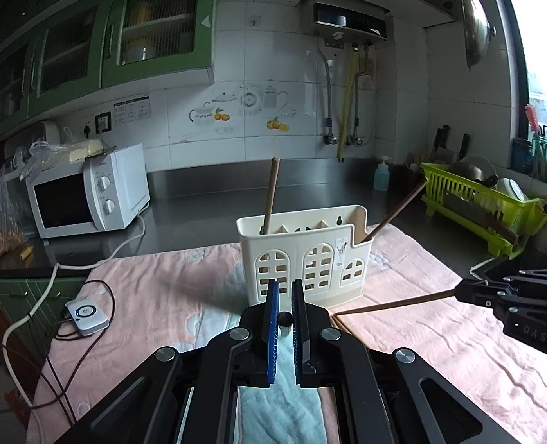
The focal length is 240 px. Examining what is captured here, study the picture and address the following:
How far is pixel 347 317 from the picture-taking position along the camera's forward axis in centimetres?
33.5

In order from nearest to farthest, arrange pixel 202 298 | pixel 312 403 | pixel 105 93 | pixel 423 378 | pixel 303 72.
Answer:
pixel 423 378 < pixel 312 403 < pixel 202 298 < pixel 105 93 < pixel 303 72

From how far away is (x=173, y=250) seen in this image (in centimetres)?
55.8

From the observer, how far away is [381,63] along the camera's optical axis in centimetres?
90.1

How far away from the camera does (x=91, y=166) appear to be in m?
0.559

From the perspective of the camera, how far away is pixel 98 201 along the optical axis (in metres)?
0.604

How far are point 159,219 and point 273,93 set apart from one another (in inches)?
27.25

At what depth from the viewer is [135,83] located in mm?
595

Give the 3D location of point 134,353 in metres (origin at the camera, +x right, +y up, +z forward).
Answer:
(-0.200, -0.184, 0.264)

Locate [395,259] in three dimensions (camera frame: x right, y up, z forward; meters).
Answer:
(0.265, -0.081, 0.473)

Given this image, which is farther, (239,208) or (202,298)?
(239,208)

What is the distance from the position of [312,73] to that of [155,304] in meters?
1.061

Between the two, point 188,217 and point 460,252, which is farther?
point 188,217

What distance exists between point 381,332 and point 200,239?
18.94 inches

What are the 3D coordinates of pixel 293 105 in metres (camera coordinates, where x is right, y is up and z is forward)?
(0.082, 0.518, 0.981)

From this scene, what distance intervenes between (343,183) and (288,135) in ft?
1.160

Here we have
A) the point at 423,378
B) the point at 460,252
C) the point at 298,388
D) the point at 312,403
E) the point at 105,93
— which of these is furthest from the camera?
the point at 105,93

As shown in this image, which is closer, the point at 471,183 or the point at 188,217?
the point at 471,183

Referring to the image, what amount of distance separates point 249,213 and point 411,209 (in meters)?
0.596

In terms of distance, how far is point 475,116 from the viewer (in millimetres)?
676

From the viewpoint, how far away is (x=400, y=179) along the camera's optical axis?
987mm

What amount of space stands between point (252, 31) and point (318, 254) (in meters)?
1.011

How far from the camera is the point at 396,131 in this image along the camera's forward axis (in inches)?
37.56
